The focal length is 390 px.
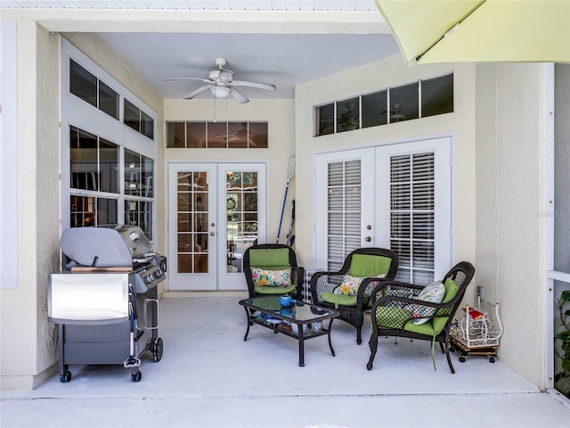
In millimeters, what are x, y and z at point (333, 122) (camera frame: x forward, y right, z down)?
(5363, 672, -1264)

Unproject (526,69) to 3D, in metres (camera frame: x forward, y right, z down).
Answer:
(3.07, 1.92, -1.15)

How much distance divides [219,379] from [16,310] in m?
1.64

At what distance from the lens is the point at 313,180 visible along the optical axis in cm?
554

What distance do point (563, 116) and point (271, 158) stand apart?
419 cm

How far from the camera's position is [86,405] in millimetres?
2668

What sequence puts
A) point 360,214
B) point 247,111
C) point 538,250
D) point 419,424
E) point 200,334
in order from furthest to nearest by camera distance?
point 247,111 > point 360,214 > point 200,334 > point 538,250 > point 419,424

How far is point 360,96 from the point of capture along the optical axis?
201 inches

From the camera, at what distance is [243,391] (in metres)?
2.86

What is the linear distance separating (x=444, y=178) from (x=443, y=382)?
2.18 m

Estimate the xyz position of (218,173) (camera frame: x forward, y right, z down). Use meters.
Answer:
(6.43, -1.10, -0.67)

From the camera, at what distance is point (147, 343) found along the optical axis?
3.32 m

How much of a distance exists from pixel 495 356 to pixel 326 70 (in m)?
3.85

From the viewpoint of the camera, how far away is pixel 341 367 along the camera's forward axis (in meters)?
3.29

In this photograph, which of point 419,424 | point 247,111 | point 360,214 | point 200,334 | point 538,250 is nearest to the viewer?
point 419,424

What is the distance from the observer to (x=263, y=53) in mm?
4551

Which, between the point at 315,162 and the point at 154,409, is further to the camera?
the point at 315,162

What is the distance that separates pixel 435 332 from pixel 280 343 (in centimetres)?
149

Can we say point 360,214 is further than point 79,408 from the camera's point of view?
Yes

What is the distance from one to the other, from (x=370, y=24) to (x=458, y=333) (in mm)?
2824

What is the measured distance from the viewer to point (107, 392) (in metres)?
2.85

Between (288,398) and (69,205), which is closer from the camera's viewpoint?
(288,398)

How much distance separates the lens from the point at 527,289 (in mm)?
3053
